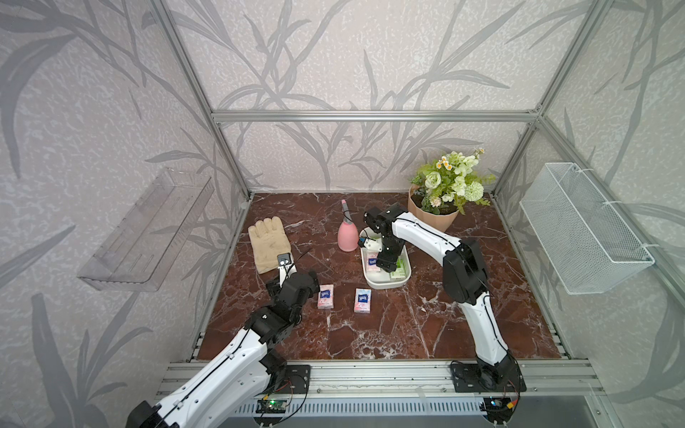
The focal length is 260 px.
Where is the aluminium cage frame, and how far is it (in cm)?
(486, 380), 66.5 cm
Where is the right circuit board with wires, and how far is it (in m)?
(497, 409), 0.723 m
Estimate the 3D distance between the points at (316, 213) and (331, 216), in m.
0.069
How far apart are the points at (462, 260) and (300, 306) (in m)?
0.399
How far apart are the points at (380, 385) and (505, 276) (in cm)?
58.2
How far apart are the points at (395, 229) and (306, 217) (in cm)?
55.4
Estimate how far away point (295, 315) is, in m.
0.621
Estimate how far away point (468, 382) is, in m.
0.739
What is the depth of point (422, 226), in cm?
65.1
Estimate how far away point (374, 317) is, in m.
0.868
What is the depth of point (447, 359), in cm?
78.9
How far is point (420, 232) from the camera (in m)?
0.643
